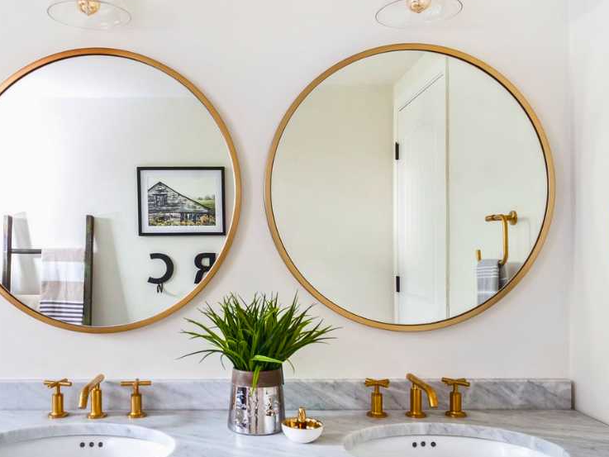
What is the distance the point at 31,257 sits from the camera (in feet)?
5.41

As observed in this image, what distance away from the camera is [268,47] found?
171cm

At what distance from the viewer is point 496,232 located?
1.74 meters

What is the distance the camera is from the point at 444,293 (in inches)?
68.2

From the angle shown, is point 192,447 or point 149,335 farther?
point 149,335

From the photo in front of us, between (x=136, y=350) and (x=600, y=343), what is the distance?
47.2 inches

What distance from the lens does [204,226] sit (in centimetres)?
168

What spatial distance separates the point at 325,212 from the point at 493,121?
523 millimetres

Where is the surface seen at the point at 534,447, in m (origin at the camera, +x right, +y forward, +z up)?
(0.53, 1.52, -0.51)

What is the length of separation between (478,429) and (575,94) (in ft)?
3.01

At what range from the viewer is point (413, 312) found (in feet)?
5.68

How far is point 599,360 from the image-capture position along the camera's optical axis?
1.66 m

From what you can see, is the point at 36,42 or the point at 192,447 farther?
the point at 36,42

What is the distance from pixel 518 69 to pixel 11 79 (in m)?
1.39

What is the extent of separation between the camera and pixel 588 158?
1.70 meters

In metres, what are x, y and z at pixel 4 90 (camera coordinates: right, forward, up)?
(-0.81, 1.63, 0.37)

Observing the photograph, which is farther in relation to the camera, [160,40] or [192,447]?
[160,40]

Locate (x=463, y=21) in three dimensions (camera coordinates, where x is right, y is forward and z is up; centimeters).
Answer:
(44, 176, 57)

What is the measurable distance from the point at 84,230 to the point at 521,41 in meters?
1.31

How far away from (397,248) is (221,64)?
2.28 ft

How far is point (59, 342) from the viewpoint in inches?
66.0
